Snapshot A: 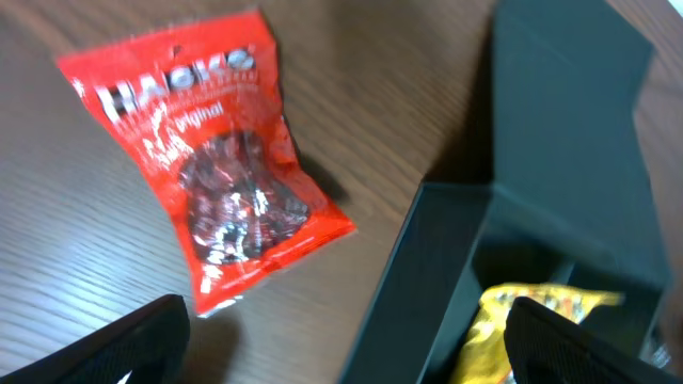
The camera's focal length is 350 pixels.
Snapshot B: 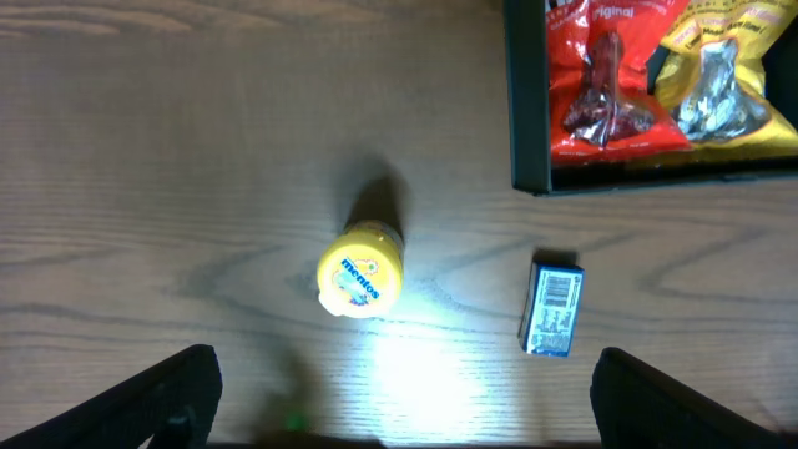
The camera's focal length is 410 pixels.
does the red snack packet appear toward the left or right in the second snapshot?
right
